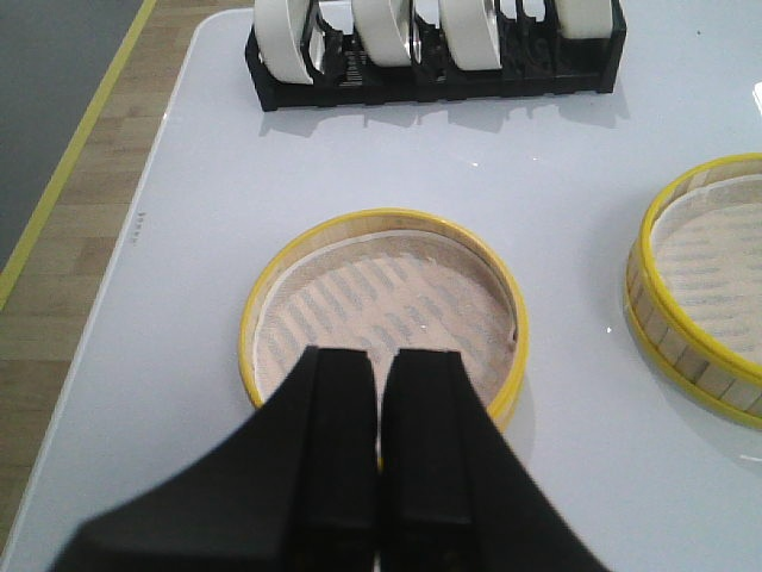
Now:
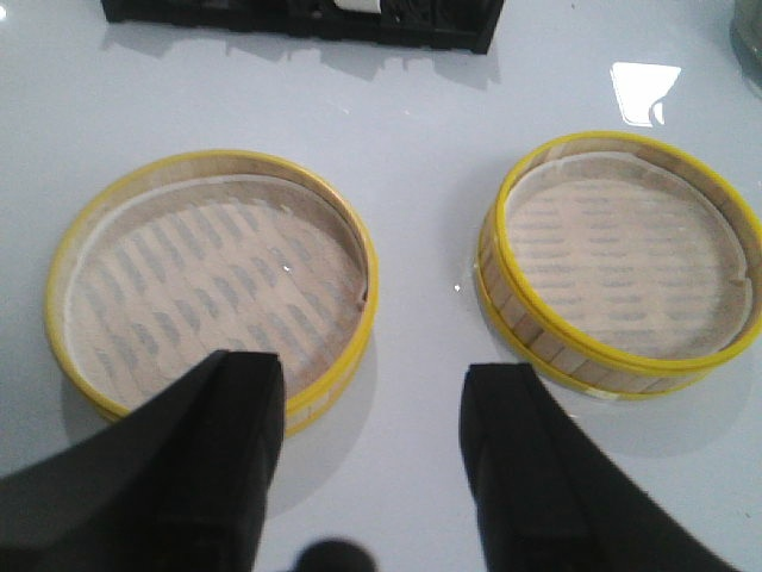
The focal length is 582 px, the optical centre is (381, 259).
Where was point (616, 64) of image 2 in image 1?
[756, 85]
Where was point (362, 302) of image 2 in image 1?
[512, 342]
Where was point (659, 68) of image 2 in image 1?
out of view
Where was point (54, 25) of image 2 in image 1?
[221, 120]
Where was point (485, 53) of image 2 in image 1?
[610, 91]
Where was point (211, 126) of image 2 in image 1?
[356, 191]
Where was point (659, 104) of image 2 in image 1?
out of view
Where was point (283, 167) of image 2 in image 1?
[427, 221]
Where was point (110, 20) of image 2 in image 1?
[265, 110]
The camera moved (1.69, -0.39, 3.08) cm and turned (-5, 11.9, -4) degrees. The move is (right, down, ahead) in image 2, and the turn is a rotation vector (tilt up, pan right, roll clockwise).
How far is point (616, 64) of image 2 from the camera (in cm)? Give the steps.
In image 1: (756, 85)
Lens distortion: small
Corrected for the turn = (756, 85) rotated by (5, -11.9, 4) degrees = (622, 70)
Parallax in x = 622 - 616 = 6 px, too small to triangulate
Depth ≈ 66.2 cm
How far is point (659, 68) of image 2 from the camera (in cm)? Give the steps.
In image 1: out of view, so can't triangulate
Depth ≈ 66.8 cm
